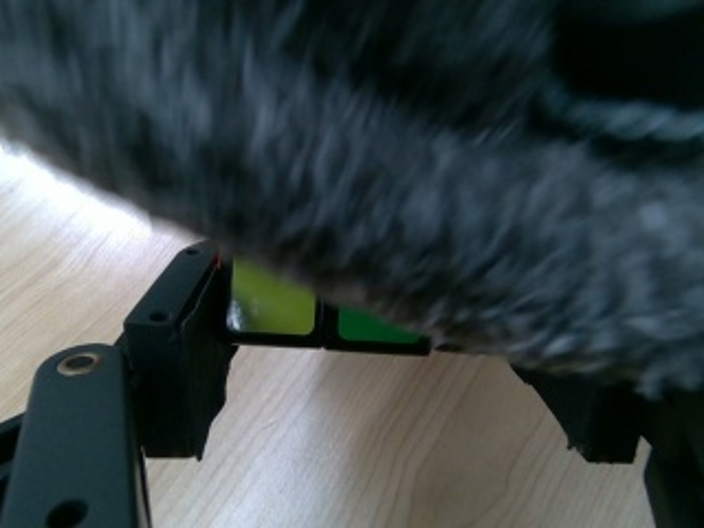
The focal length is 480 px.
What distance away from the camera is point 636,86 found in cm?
5.1

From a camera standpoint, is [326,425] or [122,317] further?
[122,317]

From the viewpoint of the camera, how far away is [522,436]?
0.143 meters

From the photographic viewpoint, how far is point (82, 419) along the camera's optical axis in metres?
0.057

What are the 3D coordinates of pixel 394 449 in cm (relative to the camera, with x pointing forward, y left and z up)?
(14.7, -1.3, -5.7)

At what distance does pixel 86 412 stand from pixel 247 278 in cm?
3.7

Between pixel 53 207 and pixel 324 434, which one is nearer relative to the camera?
pixel 324 434

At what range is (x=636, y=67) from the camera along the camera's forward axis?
5.0 centimetres

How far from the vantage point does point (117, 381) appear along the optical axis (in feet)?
0.210

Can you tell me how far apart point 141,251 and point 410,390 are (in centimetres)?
13.4

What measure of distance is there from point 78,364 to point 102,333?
0.441ft

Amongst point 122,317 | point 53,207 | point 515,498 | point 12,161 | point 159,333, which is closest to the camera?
point 159,333

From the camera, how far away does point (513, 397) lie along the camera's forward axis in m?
0.150

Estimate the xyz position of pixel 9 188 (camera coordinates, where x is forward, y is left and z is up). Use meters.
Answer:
(0.252, 0.192, 0.043)

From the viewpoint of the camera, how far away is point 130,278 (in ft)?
0.661

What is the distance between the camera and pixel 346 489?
0.468 feet

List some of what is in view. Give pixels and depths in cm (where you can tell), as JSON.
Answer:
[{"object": "colour cube", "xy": [273, 302], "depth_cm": 8.8}, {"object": "cloth", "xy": [405, 166]}]
